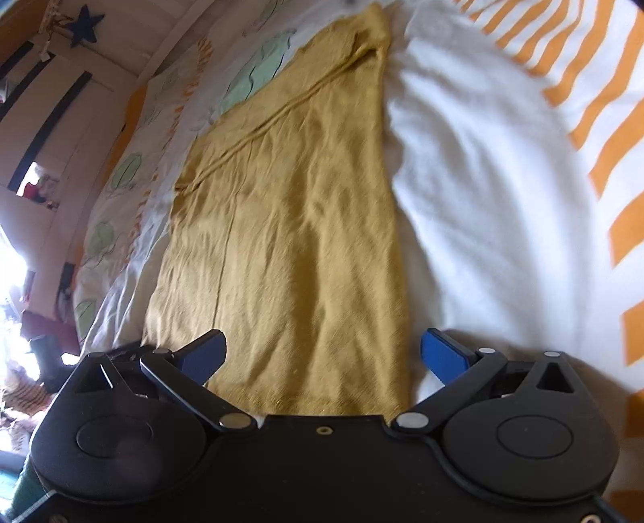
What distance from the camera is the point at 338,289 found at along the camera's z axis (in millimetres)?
172

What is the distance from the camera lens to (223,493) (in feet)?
0.122

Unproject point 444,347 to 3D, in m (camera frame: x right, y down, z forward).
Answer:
(0.044, 0.030, 0.103)

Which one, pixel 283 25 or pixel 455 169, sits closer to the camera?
pixel 455 169

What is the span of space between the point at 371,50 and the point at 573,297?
0.902 feet

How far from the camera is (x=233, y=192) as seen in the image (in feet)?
1.045

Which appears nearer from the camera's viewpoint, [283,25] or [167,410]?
[167,410]

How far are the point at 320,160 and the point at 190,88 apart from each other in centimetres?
90.0

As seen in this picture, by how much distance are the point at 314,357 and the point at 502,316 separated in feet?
0.345

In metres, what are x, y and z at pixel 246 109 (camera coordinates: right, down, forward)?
(-0.117, -0.228, 0.386)

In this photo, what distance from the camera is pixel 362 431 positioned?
0.055 meters

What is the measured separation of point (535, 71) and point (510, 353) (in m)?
0.157

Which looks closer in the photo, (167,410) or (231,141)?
(167,410)

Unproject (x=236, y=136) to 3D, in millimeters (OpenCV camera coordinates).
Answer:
(-121, -174, 365)

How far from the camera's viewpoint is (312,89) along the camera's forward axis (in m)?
0.274

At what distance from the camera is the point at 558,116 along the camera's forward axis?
0.337ft

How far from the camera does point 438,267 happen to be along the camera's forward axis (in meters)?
0.138

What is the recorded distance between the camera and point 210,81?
681mm

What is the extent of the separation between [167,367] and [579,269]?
0.148m

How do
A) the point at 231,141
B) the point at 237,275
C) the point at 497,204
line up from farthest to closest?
the point at 231,141, the point at 237,275, the point at 497,204

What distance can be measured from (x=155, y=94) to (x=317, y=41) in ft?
3.497

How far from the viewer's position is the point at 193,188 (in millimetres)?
416

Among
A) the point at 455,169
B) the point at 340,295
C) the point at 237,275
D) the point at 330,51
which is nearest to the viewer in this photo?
the point at 455,169
